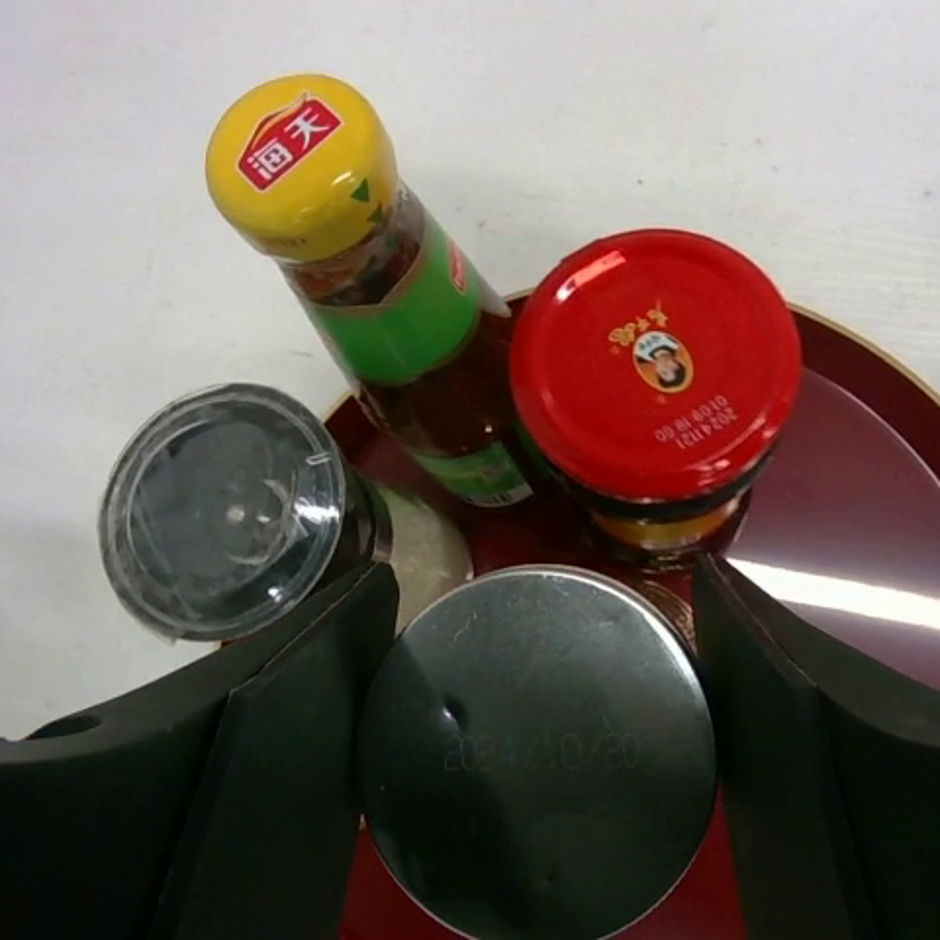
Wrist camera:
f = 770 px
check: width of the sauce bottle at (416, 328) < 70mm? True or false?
True.
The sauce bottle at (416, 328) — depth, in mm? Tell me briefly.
172mm or so.
